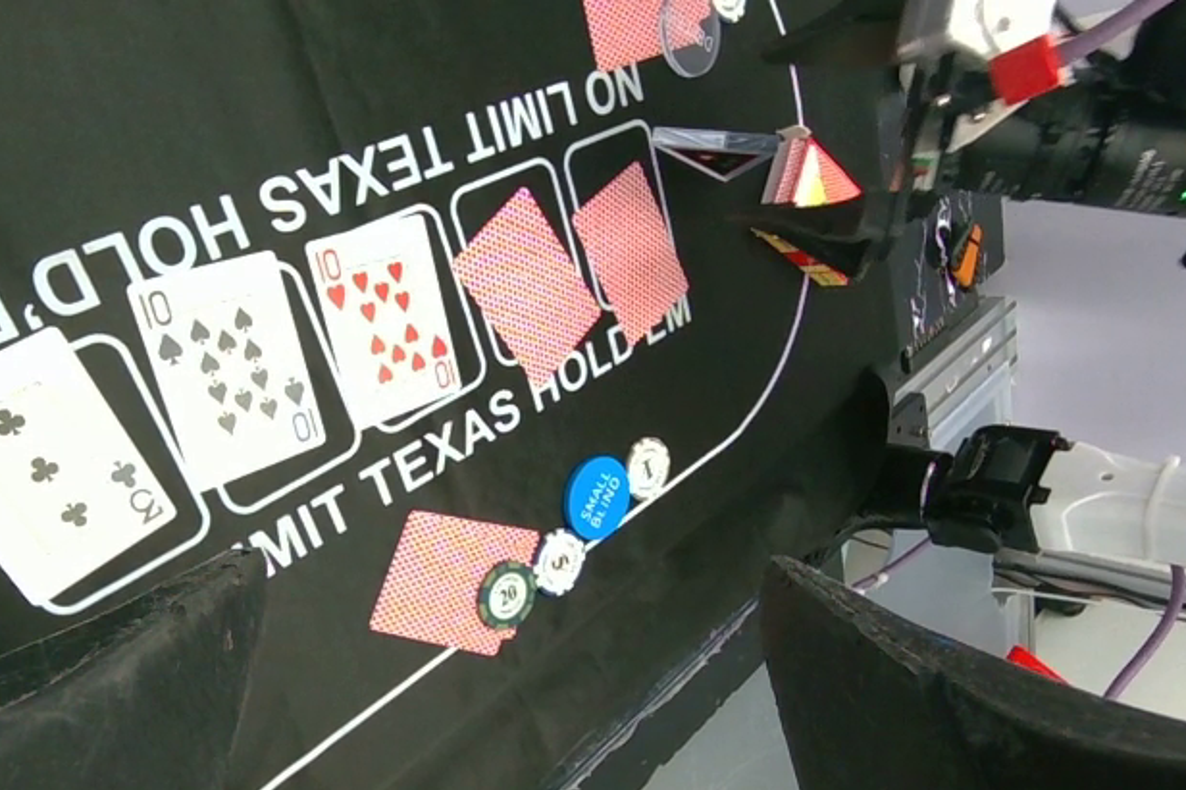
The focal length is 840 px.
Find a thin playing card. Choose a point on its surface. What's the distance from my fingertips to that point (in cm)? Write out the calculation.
Where the fingertips would meet: pixel (508, 569), depth ≈ 14.9 cm
Thin playing card: pixel (516, 270), depth ≈ 43.5 cm
Ahead = object depth − fingertip depth = 43.5 − 14.9 = 28.6 cm
Right of the fingertips ≈ 0.0 cm
Down from the fingertips ≈ -12.2 cm
Straight-line distance = √(ahead² + right² + down²) = √(28.6² + 0.0² + (-12.2)²) = 31.1 cm
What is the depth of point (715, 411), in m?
0.560
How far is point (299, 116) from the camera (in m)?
0.349
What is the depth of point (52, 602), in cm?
31.8
